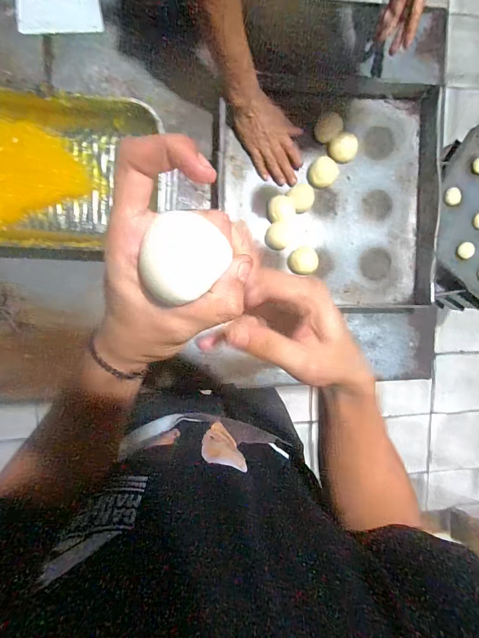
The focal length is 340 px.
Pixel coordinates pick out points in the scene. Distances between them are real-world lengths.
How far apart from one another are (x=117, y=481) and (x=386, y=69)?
890 mm

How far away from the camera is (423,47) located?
71.6 cm

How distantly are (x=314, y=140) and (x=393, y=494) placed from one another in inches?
26.39

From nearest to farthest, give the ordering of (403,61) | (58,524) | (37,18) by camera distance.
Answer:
(58,524)
(37,18)
(403,61)

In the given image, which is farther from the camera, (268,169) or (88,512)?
(268,169)

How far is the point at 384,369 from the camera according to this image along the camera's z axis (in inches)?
30.30

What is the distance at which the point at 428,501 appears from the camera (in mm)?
1597

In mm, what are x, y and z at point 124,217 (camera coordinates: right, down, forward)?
(-62, -55, 181)

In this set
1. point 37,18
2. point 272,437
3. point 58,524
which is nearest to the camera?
point 58,524

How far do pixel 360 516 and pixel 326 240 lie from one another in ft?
1.794

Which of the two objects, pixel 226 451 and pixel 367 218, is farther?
pixel 367 218

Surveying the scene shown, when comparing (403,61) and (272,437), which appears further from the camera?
(403,61)

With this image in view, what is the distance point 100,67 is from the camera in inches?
26.35

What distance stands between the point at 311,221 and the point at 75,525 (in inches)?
25.84

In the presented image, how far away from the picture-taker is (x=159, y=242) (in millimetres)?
175

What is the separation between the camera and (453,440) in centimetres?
156.0

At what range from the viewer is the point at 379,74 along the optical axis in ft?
2.335

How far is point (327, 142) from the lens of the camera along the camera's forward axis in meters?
0.708

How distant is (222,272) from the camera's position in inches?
7.20

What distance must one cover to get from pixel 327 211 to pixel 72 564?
715 millimetres

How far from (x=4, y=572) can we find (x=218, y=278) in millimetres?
309

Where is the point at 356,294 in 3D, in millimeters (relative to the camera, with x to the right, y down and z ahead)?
(261, -56, 749)

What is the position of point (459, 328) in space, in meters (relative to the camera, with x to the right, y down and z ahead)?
(0.966, 0.042, 1.478)
